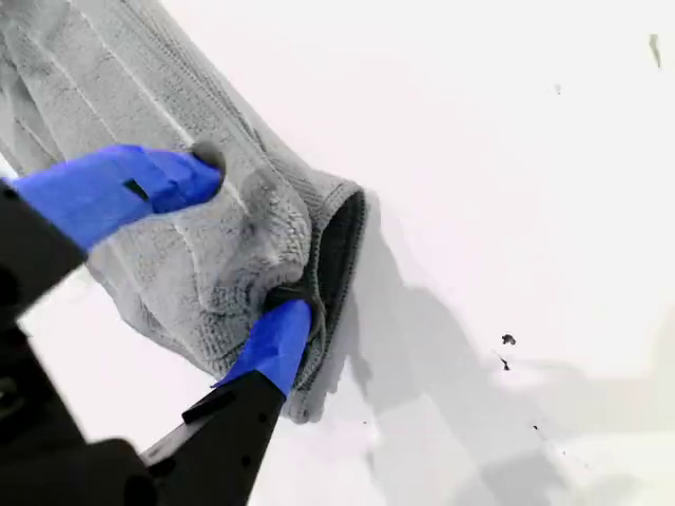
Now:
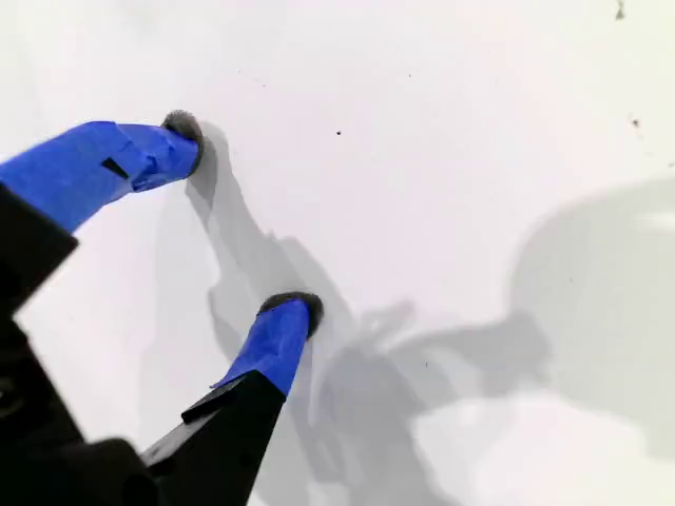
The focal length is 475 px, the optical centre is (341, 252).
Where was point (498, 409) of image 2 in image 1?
out of view
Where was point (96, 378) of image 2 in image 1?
out of view
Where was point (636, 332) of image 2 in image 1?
out of view
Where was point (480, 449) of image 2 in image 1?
out of view
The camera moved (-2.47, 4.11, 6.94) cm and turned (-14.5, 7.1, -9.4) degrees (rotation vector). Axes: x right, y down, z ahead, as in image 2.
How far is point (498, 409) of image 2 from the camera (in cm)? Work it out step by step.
Same point in image 1: out of view, so can't triangulate
Depth ≈ 12.6 cm
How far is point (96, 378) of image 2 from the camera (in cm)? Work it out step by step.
Same point in image 1: out of view, so can't triangulate
Depth ≈ 19.9 cm
